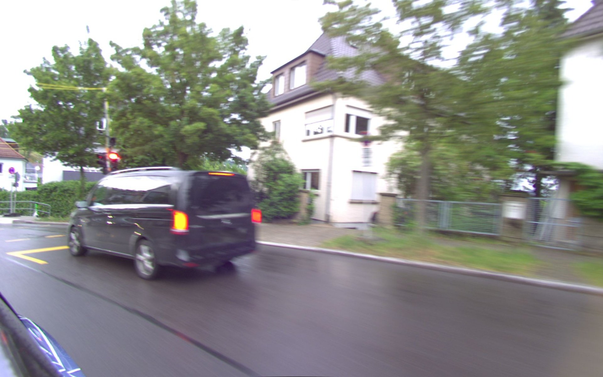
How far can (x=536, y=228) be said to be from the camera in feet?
29.1

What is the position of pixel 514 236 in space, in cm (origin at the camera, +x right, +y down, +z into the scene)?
(635, 140, 913)

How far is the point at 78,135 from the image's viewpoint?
1525cm

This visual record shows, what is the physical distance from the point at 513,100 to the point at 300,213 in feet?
28.4

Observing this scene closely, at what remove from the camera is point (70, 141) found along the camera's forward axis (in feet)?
49.5

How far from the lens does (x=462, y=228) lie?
10590mm

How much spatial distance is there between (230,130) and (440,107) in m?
7.25

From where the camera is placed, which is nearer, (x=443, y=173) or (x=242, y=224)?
(x=242, y=224)

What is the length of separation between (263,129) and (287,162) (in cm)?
269

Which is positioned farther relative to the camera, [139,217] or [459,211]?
[459,211]

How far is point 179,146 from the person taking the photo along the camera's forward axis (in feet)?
45.9

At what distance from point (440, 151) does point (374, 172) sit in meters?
5.17

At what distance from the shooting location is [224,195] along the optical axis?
538cm

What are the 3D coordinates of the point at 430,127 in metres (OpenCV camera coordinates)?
(3.20, -1.39, 7.49)

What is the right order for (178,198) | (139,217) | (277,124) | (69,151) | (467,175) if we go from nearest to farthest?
(178,198), (139,217), (467,175), (69,151), (277,124)

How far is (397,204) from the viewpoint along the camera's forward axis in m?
11.3

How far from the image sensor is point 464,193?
1237 cm

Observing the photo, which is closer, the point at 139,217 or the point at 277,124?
the point at 139,217

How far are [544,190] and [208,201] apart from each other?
1906cm

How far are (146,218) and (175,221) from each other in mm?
924

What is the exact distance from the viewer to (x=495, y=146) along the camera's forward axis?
7005 mm

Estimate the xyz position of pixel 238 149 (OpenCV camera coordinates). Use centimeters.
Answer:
(-219, -140, 1182)

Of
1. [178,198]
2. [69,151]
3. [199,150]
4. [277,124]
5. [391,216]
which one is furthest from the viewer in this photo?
[277,124]
